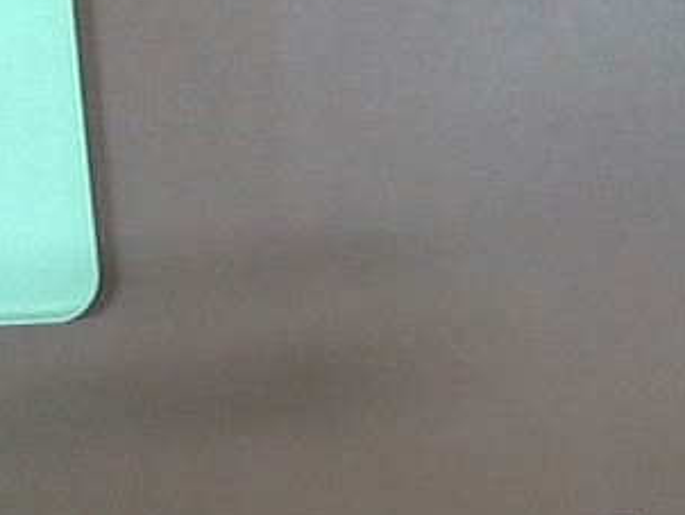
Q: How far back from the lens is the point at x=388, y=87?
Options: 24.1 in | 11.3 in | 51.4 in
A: 24.1 in
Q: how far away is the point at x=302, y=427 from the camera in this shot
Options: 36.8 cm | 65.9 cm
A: 65.9 cm
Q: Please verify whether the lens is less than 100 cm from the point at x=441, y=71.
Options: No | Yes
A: Yes
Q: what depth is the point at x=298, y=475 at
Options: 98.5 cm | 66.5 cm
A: 66.5 cm
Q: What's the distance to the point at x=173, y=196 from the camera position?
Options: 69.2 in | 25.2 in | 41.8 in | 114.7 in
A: 25.2 in
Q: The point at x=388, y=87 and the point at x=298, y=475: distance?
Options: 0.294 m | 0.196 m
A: 0.294 m
